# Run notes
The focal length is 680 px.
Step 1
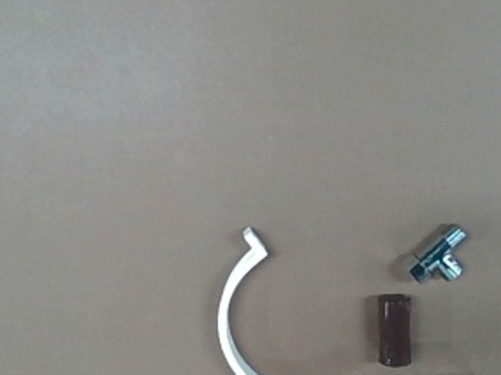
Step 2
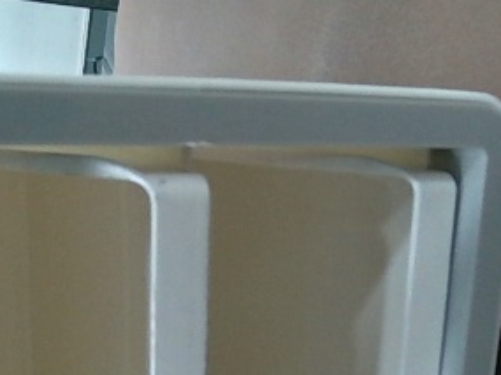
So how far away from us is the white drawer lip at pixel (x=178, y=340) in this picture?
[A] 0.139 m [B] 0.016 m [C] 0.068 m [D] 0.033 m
A
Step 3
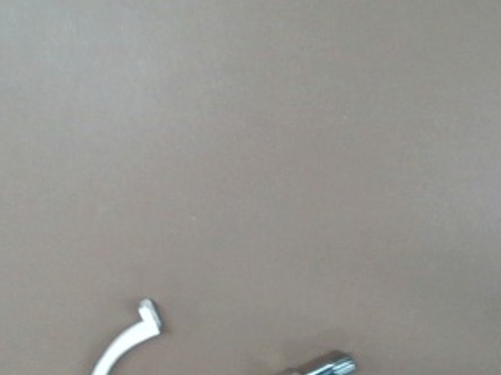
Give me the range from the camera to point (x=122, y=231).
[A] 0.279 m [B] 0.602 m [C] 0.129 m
B
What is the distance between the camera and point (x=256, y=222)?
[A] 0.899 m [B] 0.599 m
B
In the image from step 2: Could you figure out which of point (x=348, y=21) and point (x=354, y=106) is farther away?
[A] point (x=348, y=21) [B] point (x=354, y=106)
A
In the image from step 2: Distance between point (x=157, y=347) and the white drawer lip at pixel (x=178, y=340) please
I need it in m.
0.005 m
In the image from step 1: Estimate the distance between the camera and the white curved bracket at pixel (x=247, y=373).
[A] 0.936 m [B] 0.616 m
B
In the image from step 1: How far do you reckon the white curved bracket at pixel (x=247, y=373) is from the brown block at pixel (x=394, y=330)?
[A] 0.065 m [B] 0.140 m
B
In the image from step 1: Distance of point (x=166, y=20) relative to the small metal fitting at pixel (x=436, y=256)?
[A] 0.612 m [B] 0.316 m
B
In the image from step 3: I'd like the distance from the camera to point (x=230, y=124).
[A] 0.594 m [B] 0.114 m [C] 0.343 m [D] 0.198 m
A
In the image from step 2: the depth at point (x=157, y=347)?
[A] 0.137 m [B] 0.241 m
A
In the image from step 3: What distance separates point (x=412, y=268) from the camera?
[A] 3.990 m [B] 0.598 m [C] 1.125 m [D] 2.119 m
B
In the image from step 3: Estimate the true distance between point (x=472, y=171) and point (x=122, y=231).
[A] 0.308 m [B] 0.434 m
A
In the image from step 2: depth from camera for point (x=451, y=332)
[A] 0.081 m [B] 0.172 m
B
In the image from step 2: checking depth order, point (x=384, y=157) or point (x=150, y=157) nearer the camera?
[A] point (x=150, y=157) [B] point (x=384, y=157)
A
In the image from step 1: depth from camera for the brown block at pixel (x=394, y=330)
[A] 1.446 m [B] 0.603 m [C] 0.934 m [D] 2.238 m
B
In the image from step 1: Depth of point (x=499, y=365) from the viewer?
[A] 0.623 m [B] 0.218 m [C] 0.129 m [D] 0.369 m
A
